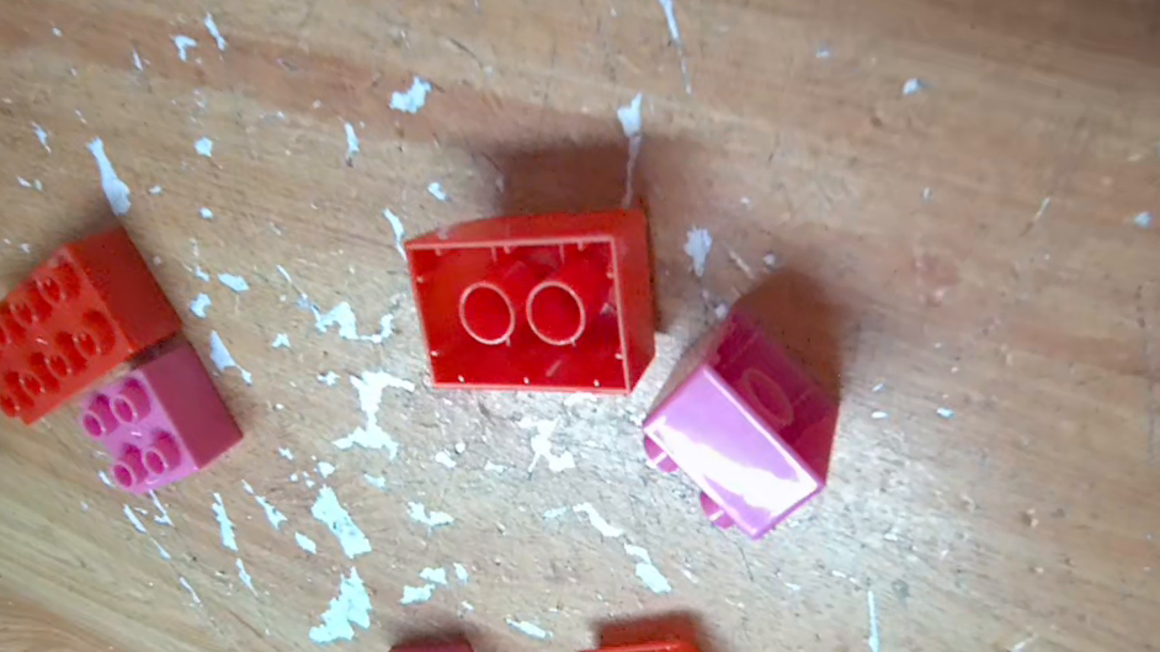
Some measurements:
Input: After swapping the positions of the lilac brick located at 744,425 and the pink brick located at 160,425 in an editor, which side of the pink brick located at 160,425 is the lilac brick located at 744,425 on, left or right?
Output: Left.
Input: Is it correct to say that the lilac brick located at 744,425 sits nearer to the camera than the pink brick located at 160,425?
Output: Yes.
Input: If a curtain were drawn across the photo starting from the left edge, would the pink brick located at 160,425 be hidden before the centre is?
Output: Yes.
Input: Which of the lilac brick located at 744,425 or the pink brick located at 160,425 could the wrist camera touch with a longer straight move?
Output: The pink brick.
